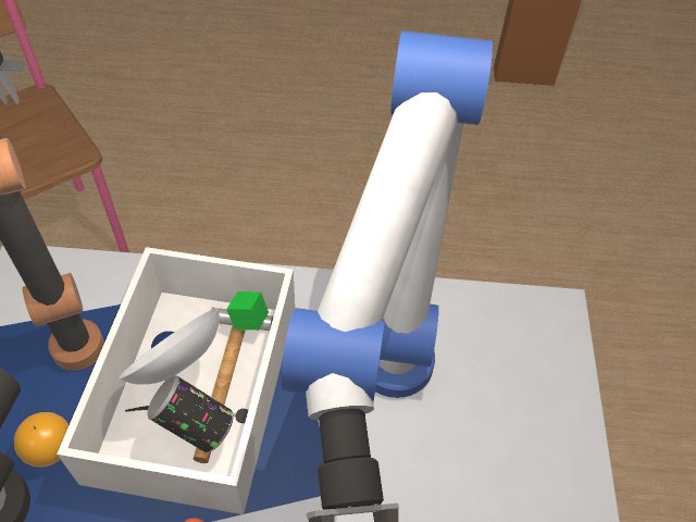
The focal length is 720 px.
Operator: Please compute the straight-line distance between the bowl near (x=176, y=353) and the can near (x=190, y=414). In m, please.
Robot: ~0.10 meters
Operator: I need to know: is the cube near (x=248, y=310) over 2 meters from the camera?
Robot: no
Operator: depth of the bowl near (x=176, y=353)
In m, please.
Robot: ~1.03 meters
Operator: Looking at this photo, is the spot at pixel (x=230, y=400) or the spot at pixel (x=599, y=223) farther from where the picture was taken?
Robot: the spot at pixel (x=599, y=223)
